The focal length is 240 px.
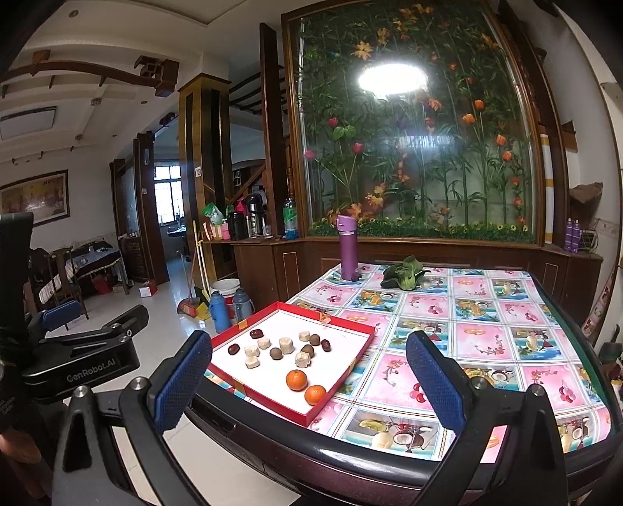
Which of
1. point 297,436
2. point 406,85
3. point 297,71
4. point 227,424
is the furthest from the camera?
point 297,71

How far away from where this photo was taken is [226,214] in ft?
7.237

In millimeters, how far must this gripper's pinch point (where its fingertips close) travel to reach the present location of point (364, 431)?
229

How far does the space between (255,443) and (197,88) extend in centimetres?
277.9

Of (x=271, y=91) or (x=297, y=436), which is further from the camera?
(x=271, y=91)

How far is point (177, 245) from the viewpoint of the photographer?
450.1 cm

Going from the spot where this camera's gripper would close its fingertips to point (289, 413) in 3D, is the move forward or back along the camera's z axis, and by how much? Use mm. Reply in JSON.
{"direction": "forward", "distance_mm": 147}

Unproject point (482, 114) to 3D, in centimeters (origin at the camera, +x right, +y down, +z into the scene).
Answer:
(115.1, -98.5, 103.5)

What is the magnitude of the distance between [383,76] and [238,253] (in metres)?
1.798

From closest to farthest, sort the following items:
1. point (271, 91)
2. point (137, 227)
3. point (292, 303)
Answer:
point (292, 303) < point (271, 91) < point (137, 227)

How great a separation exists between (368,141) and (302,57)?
3.163ft

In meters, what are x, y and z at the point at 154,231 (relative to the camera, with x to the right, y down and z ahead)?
(-2.410, -0.497, 3.171)

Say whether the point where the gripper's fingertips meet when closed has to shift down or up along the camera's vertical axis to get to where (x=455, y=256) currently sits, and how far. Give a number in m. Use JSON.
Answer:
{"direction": "up", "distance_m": 0.078}

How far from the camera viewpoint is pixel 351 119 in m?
1.452

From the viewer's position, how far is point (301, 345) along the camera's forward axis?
0.455 metres

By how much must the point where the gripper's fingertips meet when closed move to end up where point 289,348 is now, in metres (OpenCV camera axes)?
(-0.036, 0.120, 0.293)

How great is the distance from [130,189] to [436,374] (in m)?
4.824

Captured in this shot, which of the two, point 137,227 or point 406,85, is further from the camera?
point 137,227

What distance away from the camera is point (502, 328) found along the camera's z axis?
0.396 m

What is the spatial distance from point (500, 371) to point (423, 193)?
1366 mm

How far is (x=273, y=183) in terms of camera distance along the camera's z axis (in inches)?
70.19

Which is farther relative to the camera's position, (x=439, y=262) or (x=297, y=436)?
(x=439, y=262)

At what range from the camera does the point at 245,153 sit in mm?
5376

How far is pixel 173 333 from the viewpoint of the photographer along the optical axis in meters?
1.864

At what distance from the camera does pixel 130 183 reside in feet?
10.867

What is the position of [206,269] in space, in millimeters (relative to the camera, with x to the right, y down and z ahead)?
(-1025, 64, 2260)

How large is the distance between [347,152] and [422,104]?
652mm
